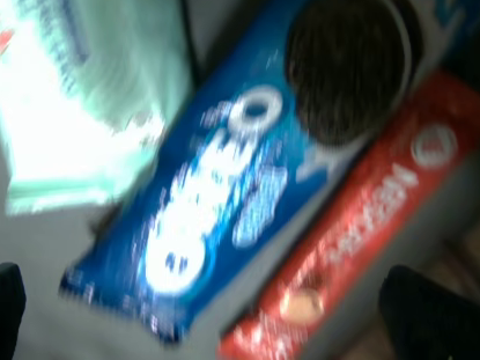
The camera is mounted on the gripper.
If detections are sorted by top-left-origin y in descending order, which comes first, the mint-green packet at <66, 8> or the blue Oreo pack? The blue Oreo pack
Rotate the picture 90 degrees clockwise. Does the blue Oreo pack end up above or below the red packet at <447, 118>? Above
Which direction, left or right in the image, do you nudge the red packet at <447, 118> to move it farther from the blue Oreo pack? Right
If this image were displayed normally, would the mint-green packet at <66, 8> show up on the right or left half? Left
